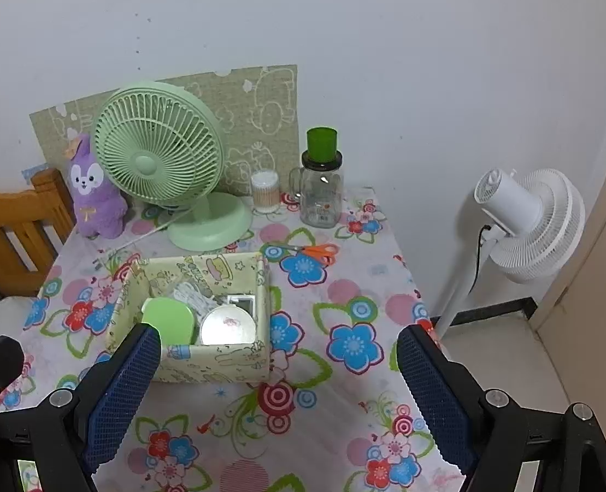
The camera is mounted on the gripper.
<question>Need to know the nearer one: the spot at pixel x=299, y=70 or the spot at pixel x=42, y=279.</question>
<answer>the spot at pixel x=299, y=70</answer>
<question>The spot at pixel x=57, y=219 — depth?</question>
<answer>66.9 cm</answer>
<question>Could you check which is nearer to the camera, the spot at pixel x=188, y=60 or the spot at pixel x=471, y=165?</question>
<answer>the spot at pixel x=188, y=60</answer>
